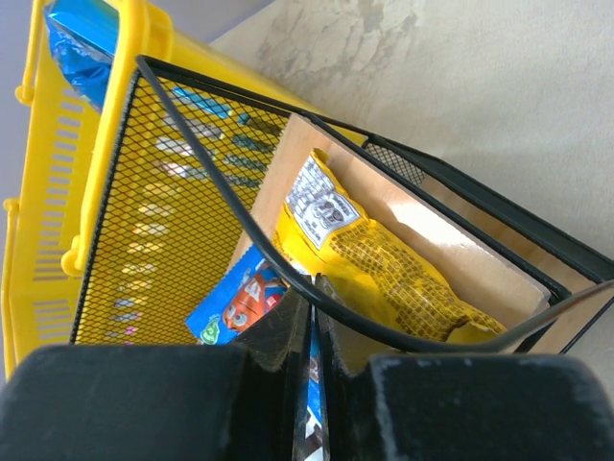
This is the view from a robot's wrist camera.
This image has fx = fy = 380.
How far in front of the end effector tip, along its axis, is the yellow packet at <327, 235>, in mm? 13 millimeters forward.
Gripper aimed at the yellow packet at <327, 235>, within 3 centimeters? yes
